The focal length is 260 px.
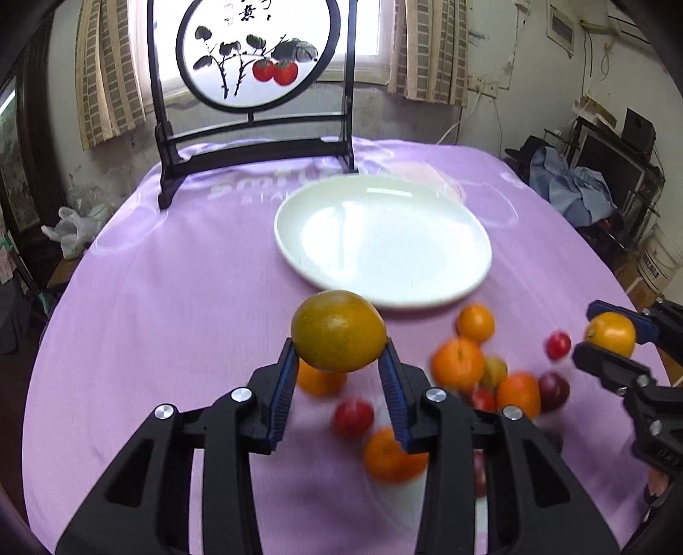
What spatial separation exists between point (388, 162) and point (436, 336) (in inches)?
14.84

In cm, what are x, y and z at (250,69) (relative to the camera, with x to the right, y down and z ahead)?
(-14.2, -34.5, 30.7)

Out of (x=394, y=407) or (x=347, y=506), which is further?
(x=347, y=506)

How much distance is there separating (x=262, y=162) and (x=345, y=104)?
19.9cm

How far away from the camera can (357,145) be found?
1.755ft

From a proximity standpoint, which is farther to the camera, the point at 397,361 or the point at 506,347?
the point at 506,347

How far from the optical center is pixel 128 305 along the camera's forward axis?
22.6 centimetres

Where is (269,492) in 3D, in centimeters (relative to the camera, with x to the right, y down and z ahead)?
(-4.6, 14.4, 13.1)

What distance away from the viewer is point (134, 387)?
0.550 ft

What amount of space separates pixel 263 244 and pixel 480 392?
272 millimetres

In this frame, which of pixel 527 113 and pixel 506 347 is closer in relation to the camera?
pixel 506 347

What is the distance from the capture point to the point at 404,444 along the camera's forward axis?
65 mm

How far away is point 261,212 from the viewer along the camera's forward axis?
346 millimetres

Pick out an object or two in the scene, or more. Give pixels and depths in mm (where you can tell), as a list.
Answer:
- black-framed painted screen (252, 86): 330 mm
- purple cloth (171, 308): 231 mm
- greenish-yellow citrus fruit (338, 329): 98 mm
- white oval plate (470, 273)

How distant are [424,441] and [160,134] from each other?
530 millimetres

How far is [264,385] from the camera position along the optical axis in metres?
0.08

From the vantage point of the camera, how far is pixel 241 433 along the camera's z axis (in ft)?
0.21

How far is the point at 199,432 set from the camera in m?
0.06
